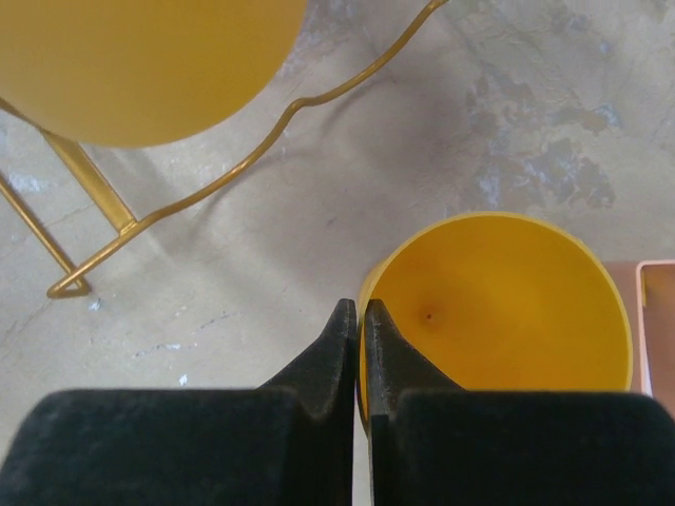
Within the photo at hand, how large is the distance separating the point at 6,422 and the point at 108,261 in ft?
0.37

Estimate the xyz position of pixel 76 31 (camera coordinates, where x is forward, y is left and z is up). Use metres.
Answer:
(0.087, 0.048, 0.041)

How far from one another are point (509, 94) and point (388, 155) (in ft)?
0.31

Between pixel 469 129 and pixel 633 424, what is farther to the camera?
pixel 469 129

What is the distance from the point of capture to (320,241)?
299 mm

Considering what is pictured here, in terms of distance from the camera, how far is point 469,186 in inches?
11.95

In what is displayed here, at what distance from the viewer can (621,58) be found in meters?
0.31

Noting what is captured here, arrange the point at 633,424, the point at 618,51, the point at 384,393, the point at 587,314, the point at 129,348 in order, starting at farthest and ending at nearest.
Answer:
the point at 618,51 > the point at 129,348 > the point at 587,314 > the point at 384,393 > the point at 633,424

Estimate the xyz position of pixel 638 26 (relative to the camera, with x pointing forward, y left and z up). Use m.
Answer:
(0.313, -0.215, 0.162)

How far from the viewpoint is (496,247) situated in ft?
0.49

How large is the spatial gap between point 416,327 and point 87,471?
0.18 m

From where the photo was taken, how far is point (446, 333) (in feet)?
0.64

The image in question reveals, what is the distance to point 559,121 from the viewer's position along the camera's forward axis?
30.8cm

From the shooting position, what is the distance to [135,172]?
11.68 inches

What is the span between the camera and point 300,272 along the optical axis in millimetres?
297

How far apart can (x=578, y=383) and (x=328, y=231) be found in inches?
7.28

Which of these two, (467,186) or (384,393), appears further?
(467,186)

